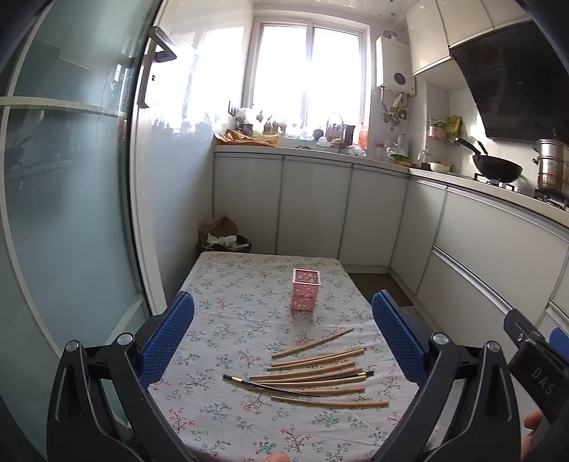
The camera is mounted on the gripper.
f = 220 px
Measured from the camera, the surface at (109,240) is 1.0 feet away.
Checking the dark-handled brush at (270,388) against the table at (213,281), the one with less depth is the dark-handled brush.
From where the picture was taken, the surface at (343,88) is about 5.3 feet away.
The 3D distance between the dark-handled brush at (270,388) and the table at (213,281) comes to 1.4 feet.
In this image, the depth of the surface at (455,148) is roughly 4.1 feet.
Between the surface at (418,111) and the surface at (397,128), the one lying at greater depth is the surface at (397,128).
